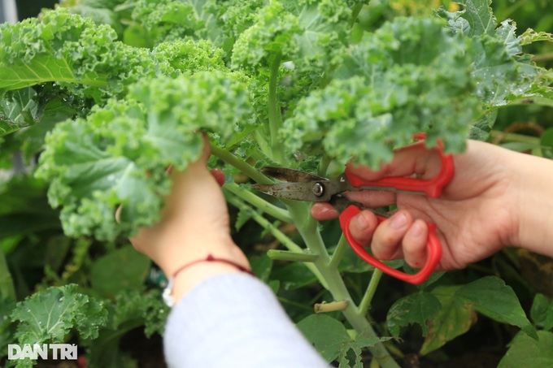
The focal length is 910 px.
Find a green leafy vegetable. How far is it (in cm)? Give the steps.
Pixel: (137, 150)
Edges: (54, 205), (239, 79)
Span in the image = √((239 - 54)² + (205 - 79)²) = 224 px
Physical span ≈ 17.8 cm
Distance from the camera = focal length × physical span / span in the image = 910 × 17.8 / 224 = 72.3 cm
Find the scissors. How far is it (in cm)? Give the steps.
Pixel: (350, 208)
Edges: (263, 171), (435, 226)
Span in the image = √((435 - 263)² + (226 - 171)²) = 181 px
Physical span ≈ 17.3 cm
Distance from the camera = focal length × physical span / span in the image = 910 × 17.3 / 181 = 87.0 cm
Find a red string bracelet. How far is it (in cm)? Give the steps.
Pixel: (207, 258)
Edges: (163, 289), (232, 261)
Span in the image = √((232 - 163)² + (289 - 261)²) = 74 px
Physical span ≈ 6.1 cm
Distance from the camera = focal length × physical span / span in the image = 910 × 6.1 / 74 = 75.0 cm
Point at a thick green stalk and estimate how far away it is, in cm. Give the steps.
Pixel: (275, 110)
Edges: (275, 55), (277, 162)
Span in the image = √((277 - 275)² + (162 - 55)²) = 107 px
Physical span ≈ 10.5 cm
Distance from the camera = focal length × physical span / span in the image = 910 × 10.5 / 107 = 89.3 cm
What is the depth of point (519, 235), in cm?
83.6
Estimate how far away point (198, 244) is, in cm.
73.2
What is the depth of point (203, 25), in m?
1.044
